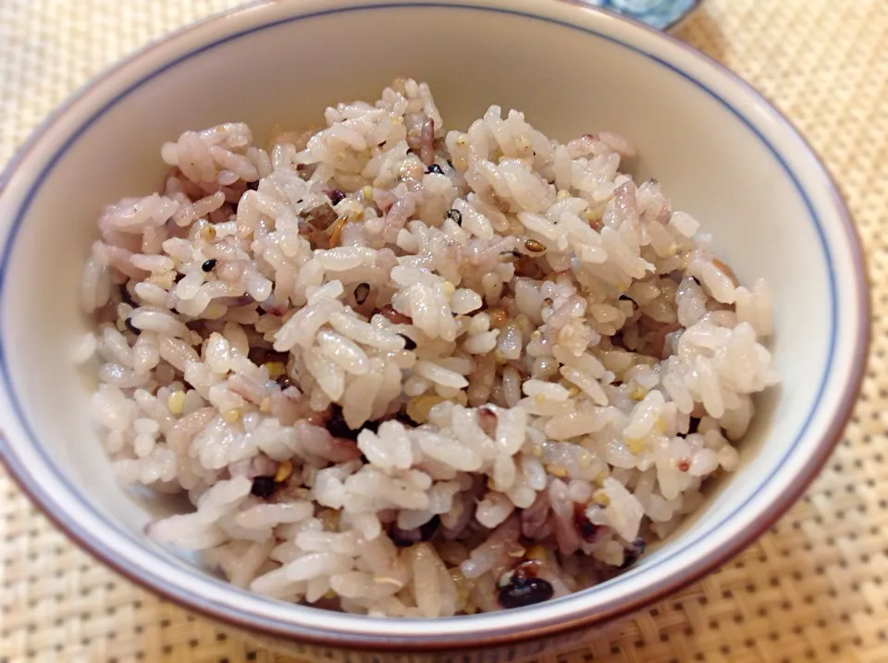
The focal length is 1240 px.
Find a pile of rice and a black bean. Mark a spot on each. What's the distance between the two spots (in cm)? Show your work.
Pile of rice: at (417, 357), depth: about 17.2 cm
Black bean: at (524, 592), depth: about 15.8 cm
Offset in the image plane: about 3.3 cm
Depth offset = 17.2 - 15.8 = 1.4 cm
Straight-line distance = sqrt(offset in the image plane^2 + depth offset^2) = sqrt(3.3^2 + 1.4^2) = 3.6 cm
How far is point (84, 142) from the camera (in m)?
0.184
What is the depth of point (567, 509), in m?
0.163
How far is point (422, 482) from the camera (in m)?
0.158
